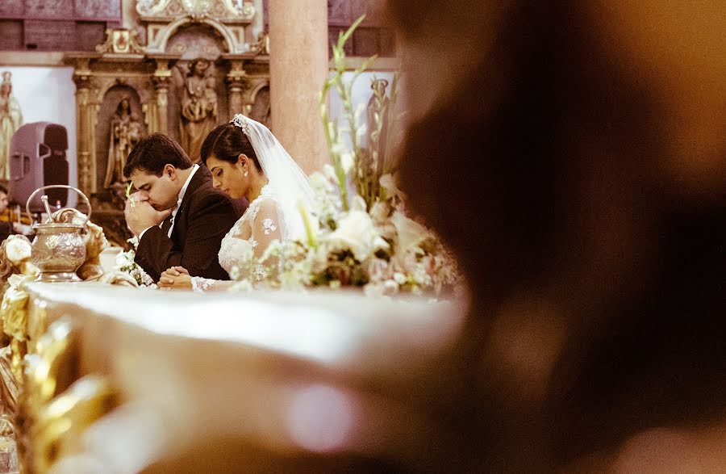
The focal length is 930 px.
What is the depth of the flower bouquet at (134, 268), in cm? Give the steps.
Edge pixels: (128, 238), (147, 287)
True size: about 24.0 cm
Size in pixels = sqrt((147 - 128)^2 + (287 - 238)^2) = 53 px
Distance from the camera = focal length * true size / size in pixels = 930 * 24.0 / 53 = 421.1 cm
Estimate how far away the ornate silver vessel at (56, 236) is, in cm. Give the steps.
Edge pixels: (58, 184), (58, 282)
True size: about 37.9 cm
Size in pixels = 282 - 184 = 98 px
Distance from the camera = focal length * true size / size in pixels = 930 * 37.9 / 98 = 359.7 cm
